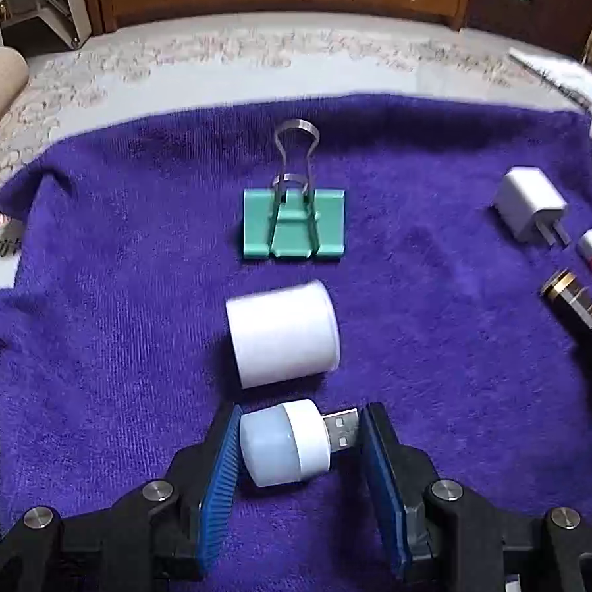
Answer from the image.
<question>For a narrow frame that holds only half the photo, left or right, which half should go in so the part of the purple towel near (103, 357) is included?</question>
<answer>Left</answer>
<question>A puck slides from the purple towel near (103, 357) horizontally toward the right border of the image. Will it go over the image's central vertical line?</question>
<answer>Yes</answer>
